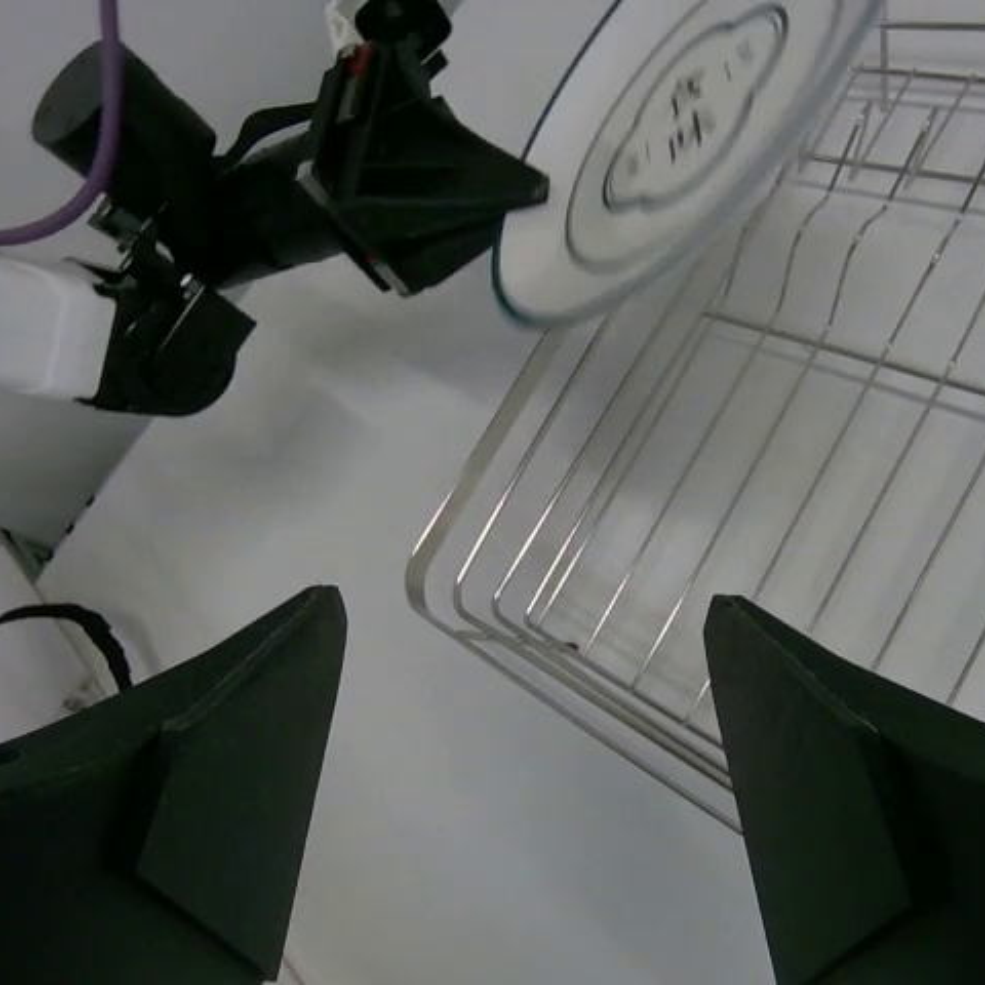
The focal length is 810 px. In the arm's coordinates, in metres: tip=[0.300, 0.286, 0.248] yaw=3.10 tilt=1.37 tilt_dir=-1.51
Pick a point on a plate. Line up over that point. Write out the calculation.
Plate: pixel (680, 107)
Spot straight below the gripper: (788, 793)
Offset right in the image ≈ 0.034 m (as if seen from straight overhead; perspective puts the point's pixel left of the landing spot)
Offset up in the image ≈ 0.184 m
Image right, in the arm's axes = (cos(yaw), sin(yaw)) = (cos(3.10), sin(3.10)) = (-0.999, 0.042)
Image up, in the arm's axes = (-sin(yaw), cos(yaw)) = (-0.042, -0.999)
Move = offset right × image right + offset up × image up = 0.034 × (-0.999, 0.042) + 0.184 × (-0.042, -0.999) = (-0.042, -0.182) m
New position = tip + move = (0.300, 0.286) + (-0.042, -0.182) = (0.258, 0.104) m
Length of the move = √((-0.042)² + (-0.182)²) = 0.187 m
Lined up before moving (within 0.02 m)? 0.187 ≥ 0.02, so no
